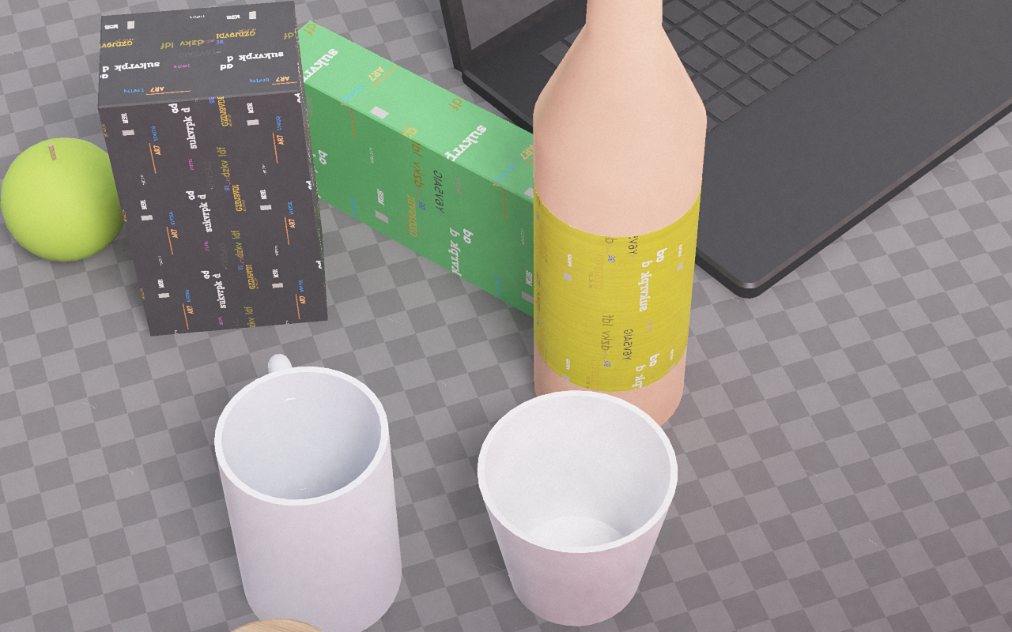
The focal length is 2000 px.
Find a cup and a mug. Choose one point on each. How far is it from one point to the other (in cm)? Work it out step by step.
Cup: pixel (576, 499), depth ≈ 95.4 cm
Mug: pixel (305, 457), depth ≈ 93.2 cm
Gap in the image plane ≈ 12.9 cm
Depth gap = 95.4 - 93.2 = 2.2 cm
Distance = √(gap in the image plane² + depth gap²) = √(12.9² + 2.2²) = 13.1 cm
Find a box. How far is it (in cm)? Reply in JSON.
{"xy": [421, 165], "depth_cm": 102.0}
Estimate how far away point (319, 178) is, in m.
1.09
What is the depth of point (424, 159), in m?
1.01
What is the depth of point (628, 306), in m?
0.92
